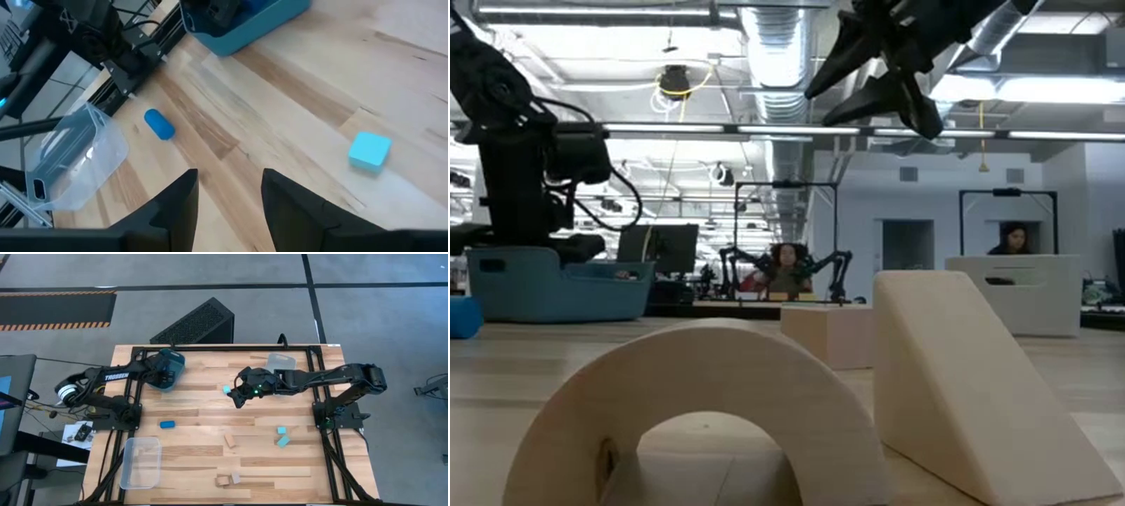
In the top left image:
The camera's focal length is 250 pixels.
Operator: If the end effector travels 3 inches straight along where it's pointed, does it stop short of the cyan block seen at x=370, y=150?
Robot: Yes
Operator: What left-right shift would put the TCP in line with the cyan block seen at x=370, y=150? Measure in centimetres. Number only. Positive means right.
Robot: 14.8
